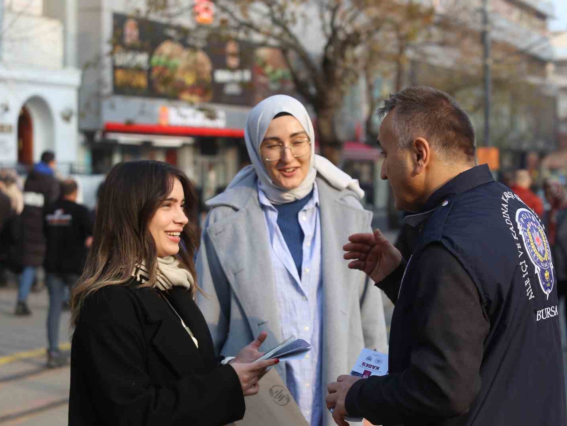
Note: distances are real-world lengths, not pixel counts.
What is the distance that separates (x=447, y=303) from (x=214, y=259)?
1.63 metres

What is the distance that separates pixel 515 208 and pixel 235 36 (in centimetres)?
1624

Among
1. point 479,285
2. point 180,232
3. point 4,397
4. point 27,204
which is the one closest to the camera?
point 479,285

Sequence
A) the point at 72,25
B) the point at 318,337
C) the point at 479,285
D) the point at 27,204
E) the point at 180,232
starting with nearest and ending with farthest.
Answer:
the point at 479,285, the point at 180,232, the point at 318,337, the point at 27,204, the point at 72,25

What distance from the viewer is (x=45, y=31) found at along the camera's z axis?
2430 centimetres

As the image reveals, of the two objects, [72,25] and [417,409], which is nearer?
[417,409]

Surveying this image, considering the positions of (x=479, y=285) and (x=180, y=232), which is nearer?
(x=479, y=285)

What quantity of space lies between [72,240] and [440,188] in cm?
730

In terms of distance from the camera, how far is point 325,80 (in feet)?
55.2

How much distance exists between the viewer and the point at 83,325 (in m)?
2.31

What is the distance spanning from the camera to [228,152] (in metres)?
33.8

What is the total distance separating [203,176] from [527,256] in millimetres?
30683

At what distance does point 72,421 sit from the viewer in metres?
2.34

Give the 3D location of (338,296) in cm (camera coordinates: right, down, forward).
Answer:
(23, 34, 331)

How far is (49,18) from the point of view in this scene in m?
24.7

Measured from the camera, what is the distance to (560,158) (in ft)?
247

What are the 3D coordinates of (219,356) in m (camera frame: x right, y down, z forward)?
(-0.26, 0.58, 3.30)

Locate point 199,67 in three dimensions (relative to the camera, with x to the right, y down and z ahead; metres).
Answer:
(-2.84, -4.93, 27.58)

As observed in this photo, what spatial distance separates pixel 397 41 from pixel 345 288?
1692cm

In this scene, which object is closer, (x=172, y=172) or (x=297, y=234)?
(x=172, y=172)

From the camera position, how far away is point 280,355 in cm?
253

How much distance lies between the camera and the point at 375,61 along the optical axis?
65.2ft

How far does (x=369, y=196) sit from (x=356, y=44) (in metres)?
23.2
